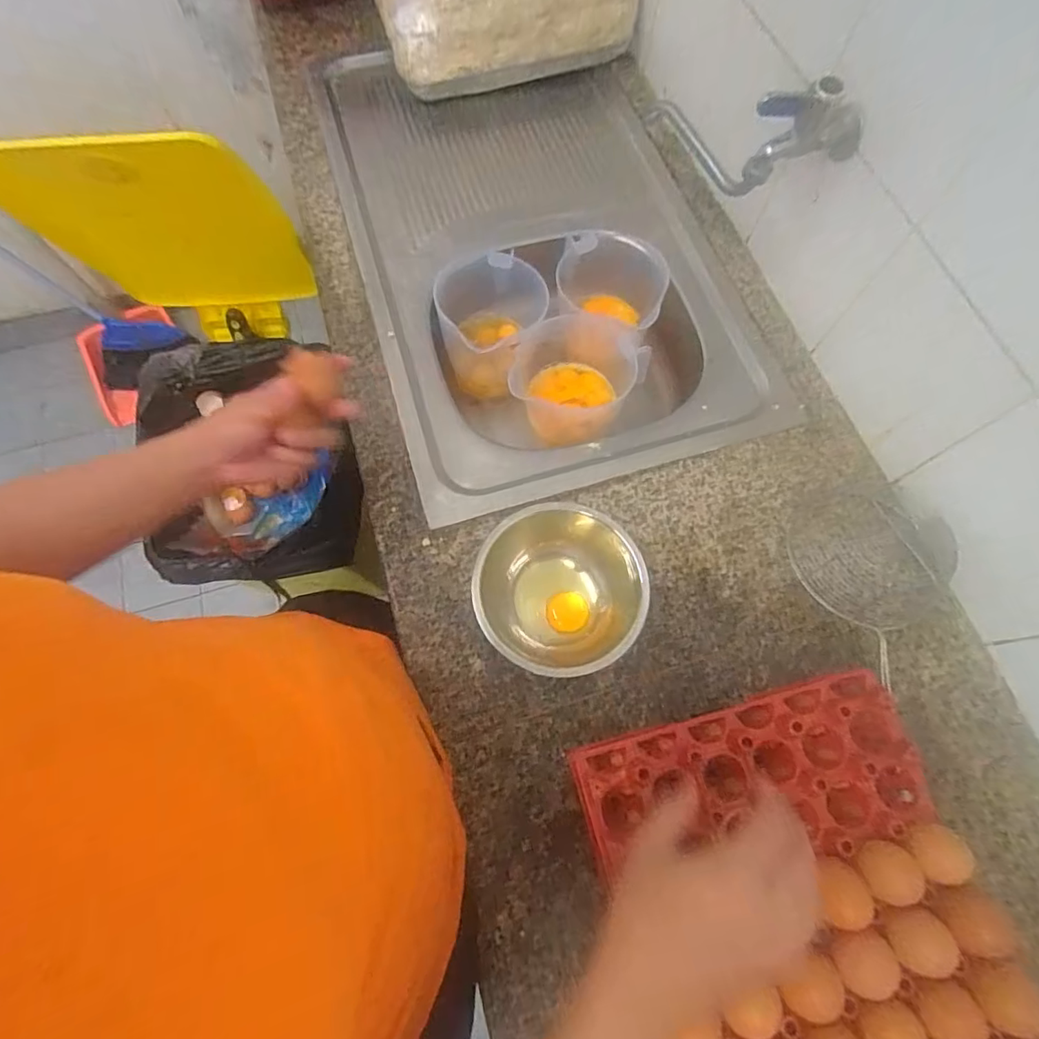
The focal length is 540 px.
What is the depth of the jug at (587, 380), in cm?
76.3
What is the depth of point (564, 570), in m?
0.504
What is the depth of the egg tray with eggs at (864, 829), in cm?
42.9
